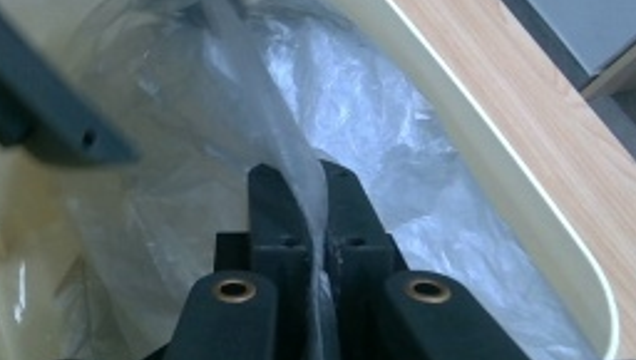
please estimate depth for the spot at pixel (349,147) 14.4 centimetres
The spot at pixel (570,244) from the spot at pixel (249,192), distance? 11.1 centimetres
Depth-wise, which is further back, the spot at pixel (570,244) or the spot at pixel (336,291)? the spot at pixel (570,244)
Would you say the spot at pixel (329,172) lies more than 20 centimetres from where the camera is? Reply YES or NO. NO
Does the camera see the spot at pixel (448,358) at a greater distance than the spot at pixel (187,170)? Reply YES or NO. NO
Can you tell how far the spot at pixel (249,192) is from the camera? 9.5 centimetres
how far is it the spot at pixel (187,170) to the spot at pixel (349,147) 4.3 centimetres
